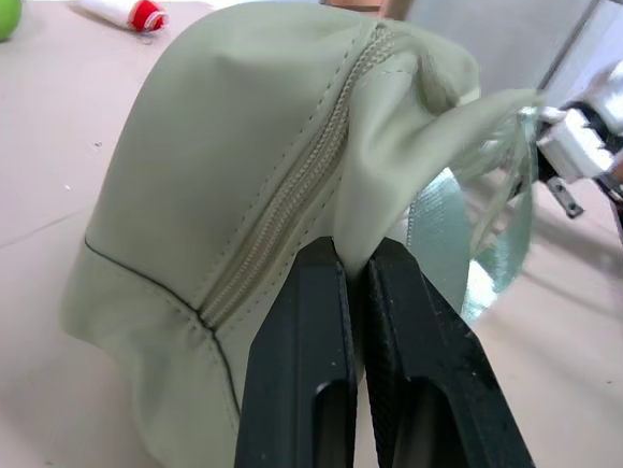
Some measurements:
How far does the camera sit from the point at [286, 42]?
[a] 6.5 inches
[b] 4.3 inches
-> b
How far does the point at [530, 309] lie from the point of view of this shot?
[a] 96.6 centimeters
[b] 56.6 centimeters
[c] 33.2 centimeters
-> c
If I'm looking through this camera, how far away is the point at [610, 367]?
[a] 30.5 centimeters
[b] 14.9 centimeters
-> a
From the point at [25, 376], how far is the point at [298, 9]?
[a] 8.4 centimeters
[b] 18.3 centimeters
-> b
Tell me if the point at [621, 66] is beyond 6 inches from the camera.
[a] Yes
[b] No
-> a
